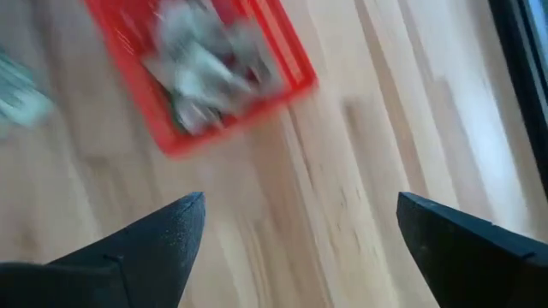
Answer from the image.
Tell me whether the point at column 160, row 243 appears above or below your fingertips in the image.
Below
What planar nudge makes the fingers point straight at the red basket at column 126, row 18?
Left by 13.5 cm; up by 8.1 cm
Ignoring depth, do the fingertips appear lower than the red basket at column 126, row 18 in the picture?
Yes
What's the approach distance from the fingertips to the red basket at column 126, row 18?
About 15.2 cm
